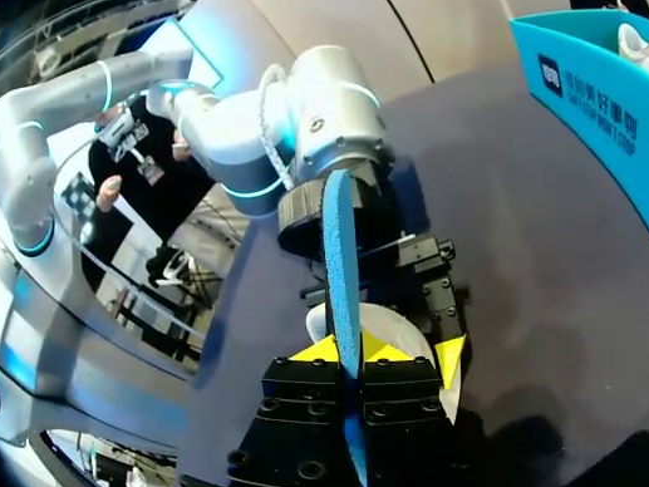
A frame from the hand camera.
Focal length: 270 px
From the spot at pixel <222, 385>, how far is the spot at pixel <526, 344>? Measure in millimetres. 377 millimetres
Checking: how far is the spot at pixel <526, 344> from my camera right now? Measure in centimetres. 15.0 centimetres
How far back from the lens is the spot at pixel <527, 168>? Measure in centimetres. 23.7 centimetres
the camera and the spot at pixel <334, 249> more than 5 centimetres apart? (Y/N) Y
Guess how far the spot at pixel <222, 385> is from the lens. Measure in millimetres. 327 millimetres
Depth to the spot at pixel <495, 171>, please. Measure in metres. 0.269 metres
